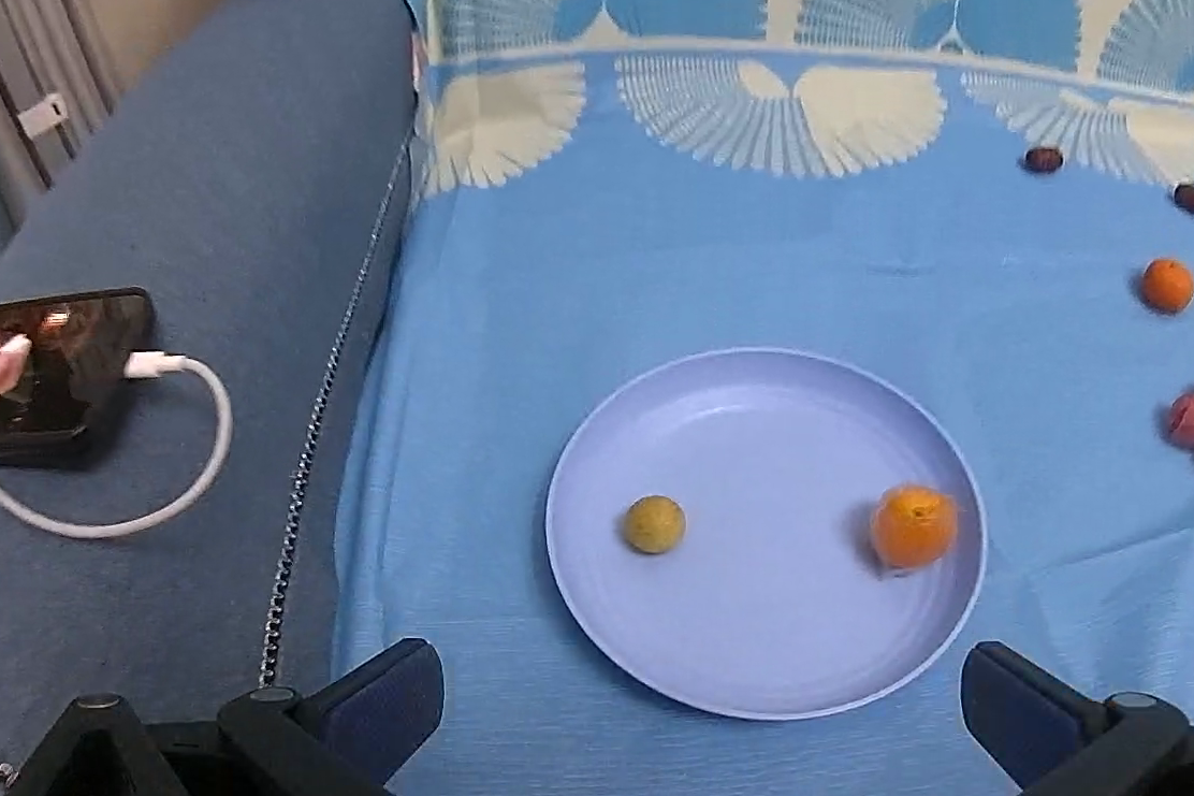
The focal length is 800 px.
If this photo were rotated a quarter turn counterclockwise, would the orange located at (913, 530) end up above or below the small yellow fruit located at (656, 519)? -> above
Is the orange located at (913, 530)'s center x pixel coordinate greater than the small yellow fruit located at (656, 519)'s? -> yes
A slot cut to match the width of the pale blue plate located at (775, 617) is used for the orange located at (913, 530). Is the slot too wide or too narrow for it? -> too wide
